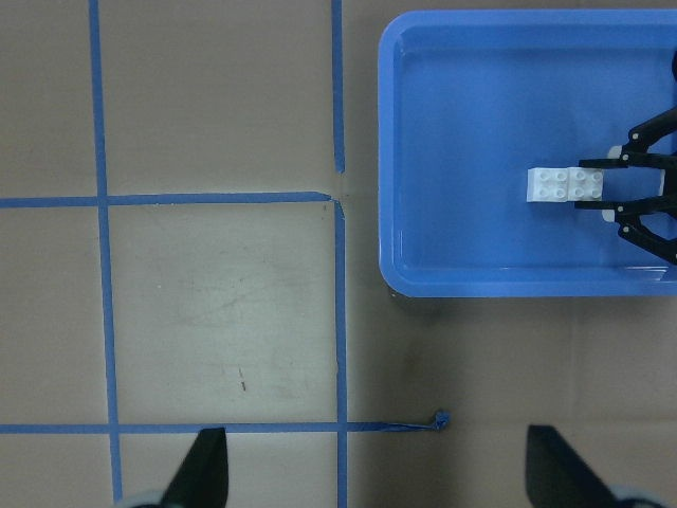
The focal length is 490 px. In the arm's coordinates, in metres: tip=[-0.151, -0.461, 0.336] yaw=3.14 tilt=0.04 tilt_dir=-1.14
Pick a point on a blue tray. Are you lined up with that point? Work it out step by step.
Blue tray: pixel (492, 94)
Going straight down, the gripper lands at: (359, 287)
Gap right in the image ≈ 0.134 m
Gap up in the image ≈ 0.191 m
Image right, in the arm's axes = (cos(yaw), sin(yaw)) = (cos(3.14), sin(3.14)) = (-1.000, 0.002)
Image up, in the arm's axes = (-sin(yaw), cos(yaw)) = (-0.002, -1.000)
Move = gap right · image right + gap up · image up = 0.134 · (-1.000, 0.002) + 0.191 · (-0.002, -1.000) = (-0.134, -0.191) m
New position = tip + move = (-0.151, -0.461) + (-0.134, -0.191) = (-0.285, -0.652) m
Length of the move = √((-0.134)² + (-0.191)²) = 0.233 m
Lined up (within 0.02 m)? 0.233 ≥ 0.02, so no
